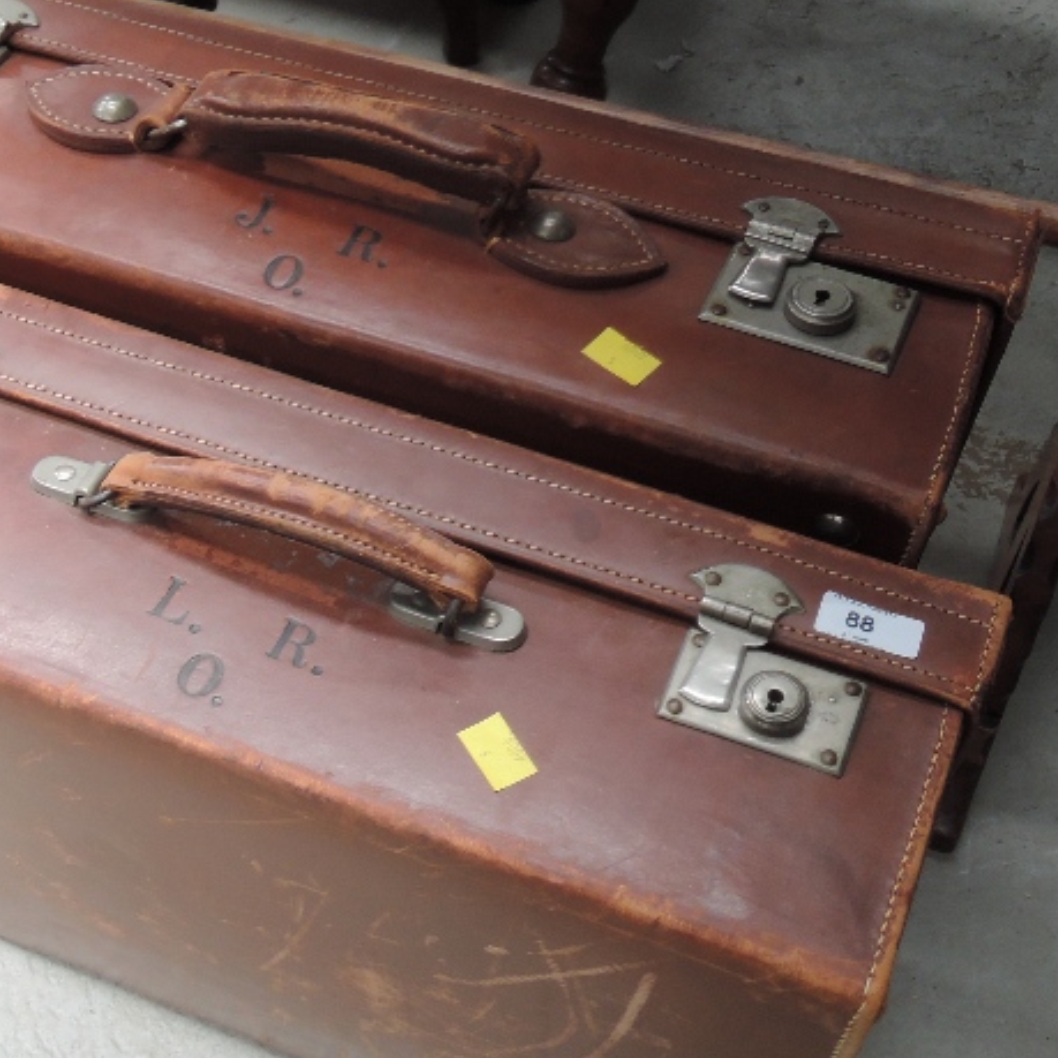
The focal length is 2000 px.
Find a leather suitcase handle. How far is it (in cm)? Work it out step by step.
Position in the image: (360, 134)
Endpoints: (144, 125), (535, 171)
Size in pixels = √((535 - 144)² + (171 - 125)²) = 394 px
True size ≈ 15.8 cm
Distance from the camera = focal length × true size / size in pixels = 2000 × 15.8 / 394 = 80.2 cm
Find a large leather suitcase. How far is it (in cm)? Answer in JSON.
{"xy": [310, 715], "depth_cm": 70.7}
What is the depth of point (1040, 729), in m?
1.035
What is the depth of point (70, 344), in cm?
80.3
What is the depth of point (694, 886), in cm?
67.4
